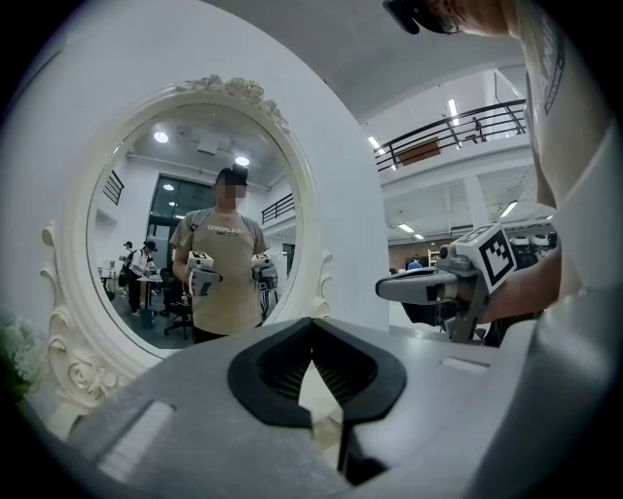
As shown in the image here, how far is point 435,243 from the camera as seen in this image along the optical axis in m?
4.38

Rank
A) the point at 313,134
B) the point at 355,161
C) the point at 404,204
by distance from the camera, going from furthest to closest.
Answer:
the point at 404,204, the point at 355,161, the point at 313,134

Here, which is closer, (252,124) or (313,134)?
(252,124)

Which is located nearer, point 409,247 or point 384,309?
point 384,309

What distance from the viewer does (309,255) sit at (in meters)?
0.37

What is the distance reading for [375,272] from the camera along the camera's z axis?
0.69m

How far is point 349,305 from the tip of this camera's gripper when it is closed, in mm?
445

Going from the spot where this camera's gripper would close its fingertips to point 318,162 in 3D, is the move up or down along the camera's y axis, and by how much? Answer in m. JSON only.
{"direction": "up", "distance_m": 0.332}

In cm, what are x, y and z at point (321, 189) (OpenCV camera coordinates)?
(3.2, -17.8, 44.6)

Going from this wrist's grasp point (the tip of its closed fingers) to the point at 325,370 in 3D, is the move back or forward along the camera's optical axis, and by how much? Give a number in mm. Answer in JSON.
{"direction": "back", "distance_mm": 24}

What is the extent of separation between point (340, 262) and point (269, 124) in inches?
18.37

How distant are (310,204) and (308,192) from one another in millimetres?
33

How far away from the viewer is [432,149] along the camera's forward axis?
76.89 inches

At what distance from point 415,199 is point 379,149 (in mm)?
1391

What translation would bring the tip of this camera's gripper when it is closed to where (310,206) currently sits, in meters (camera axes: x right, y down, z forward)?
(-0.012, -0.161, 0.279)

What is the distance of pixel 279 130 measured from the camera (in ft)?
1.09

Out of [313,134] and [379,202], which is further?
[379,202]

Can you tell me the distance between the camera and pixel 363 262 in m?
0.60

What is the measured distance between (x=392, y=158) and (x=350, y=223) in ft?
10.04

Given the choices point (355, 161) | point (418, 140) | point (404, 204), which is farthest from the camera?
point (404, 204)

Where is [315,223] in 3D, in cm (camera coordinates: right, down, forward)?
(1.2, -6.0, 39.5)

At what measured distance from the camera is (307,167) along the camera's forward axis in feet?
1.25

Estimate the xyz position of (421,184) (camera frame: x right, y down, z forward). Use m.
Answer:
(1.912, -1.069, 2.104)

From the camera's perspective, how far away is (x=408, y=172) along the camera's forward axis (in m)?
2.20

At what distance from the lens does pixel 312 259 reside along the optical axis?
0.37 m

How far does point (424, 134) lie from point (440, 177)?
3.844 ft

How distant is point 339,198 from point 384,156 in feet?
10.78
